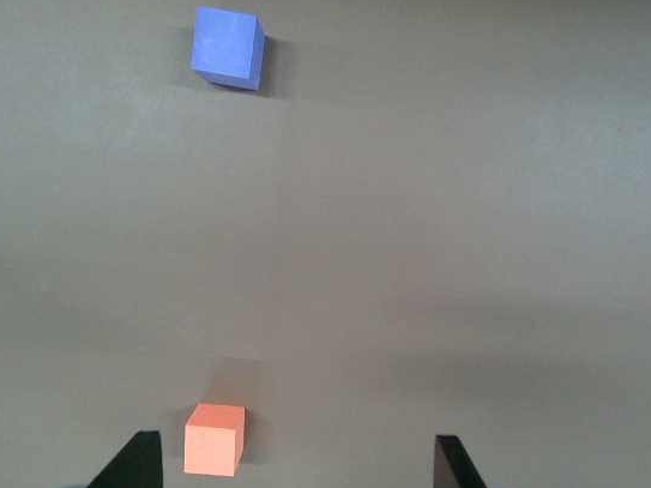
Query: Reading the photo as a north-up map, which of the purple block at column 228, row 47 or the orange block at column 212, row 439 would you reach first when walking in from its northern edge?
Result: The purple block.
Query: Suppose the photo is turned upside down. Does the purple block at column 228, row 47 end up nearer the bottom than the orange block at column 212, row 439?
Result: Yes.
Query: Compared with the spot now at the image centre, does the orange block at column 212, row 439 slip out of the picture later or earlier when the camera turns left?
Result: Later.
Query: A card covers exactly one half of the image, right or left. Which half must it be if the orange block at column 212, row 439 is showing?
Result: Right.
